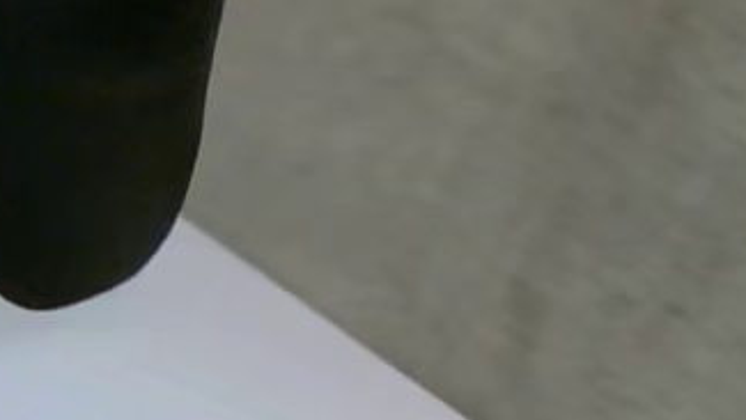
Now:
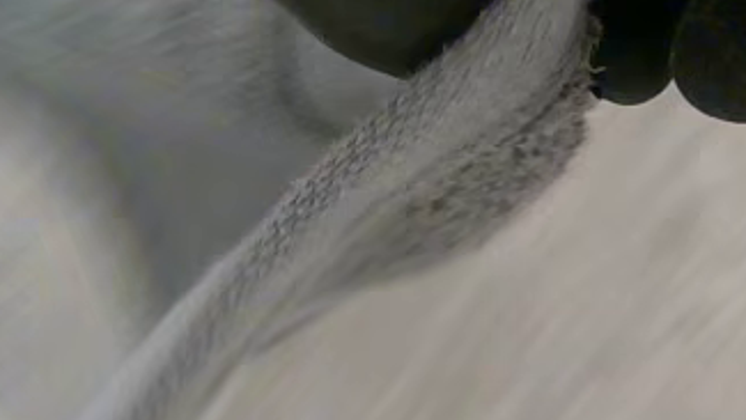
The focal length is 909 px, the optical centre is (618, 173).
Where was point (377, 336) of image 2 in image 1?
[652, 188]
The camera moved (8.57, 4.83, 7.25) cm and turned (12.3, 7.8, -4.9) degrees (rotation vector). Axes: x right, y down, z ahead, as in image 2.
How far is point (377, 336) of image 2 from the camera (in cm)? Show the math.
Same point in image 1: (652, 188)
Lens distortion: small
With the camera's turn undone = (652, 188) rotated by (-12.3, -7.8, 4.9) degrees = (517, 385)
Shift in x = 517 - 377 = 140 px
Pixels from centre = 517 - 618 = -101 px
Depth = (focal length * move right - pixels from centre * move ahead) / shift = (909 * 8.57 - (-101) * 7.25) / 140 = (7790.13 - (-732.25)) / 140 = 8522.38 / 140 = 60.9 cm
